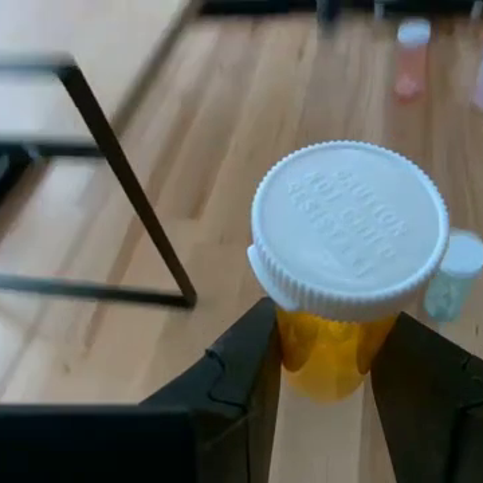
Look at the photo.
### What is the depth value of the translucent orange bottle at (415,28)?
The translucent orange bottle at (415,28) sits about 0.363 m away.

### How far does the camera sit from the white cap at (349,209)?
I'd say 0.064 m.

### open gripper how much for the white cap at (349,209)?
It's about 0.028 m across.

